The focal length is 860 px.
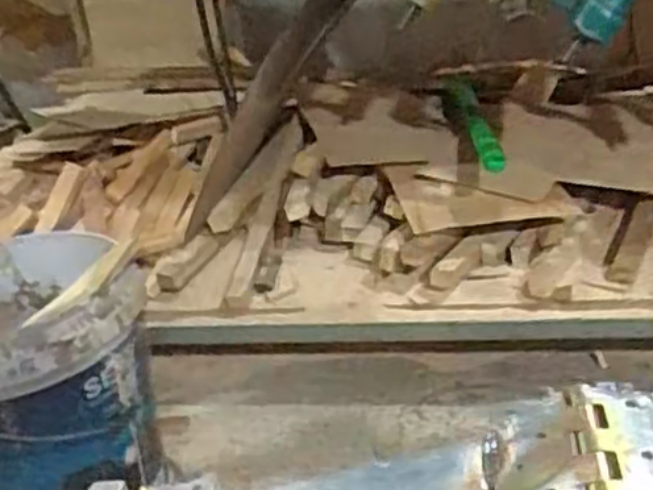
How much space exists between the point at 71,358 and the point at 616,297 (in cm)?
63.5

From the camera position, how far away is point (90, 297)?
97.2 centimetres

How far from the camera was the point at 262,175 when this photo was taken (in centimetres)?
129.5

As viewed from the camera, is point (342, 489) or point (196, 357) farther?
point (196, 357)

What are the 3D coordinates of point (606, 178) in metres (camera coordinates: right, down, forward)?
(0.356, -0.085, 1.063)

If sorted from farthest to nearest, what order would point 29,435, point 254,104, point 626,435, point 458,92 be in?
point 458,92 > point 254,104 > point 29,435 > point 626,435

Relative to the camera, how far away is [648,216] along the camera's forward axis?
111.9 centimetres

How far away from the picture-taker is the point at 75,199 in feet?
4.31

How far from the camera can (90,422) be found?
991 millimetres

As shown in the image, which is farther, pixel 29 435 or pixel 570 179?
pixel 570 179

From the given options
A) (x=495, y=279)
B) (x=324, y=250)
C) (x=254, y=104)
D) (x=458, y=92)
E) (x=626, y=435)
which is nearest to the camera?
(x=626, y=435)

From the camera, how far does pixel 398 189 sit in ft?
3.73

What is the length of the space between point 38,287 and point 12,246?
6.4 centimetres

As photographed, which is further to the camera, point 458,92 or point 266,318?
point 458,92

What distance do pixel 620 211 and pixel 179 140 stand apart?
27.20 inches

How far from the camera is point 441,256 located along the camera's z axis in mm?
1085

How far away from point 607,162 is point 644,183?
0.07 m

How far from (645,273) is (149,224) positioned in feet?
2.33

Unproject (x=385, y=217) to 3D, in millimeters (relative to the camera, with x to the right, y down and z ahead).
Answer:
(79, -36, 1146)

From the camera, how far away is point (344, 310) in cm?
113.2

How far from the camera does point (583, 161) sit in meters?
1.14

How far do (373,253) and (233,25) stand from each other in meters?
1.72

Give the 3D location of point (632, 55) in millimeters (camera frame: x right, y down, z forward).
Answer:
(560, -346, 1526)
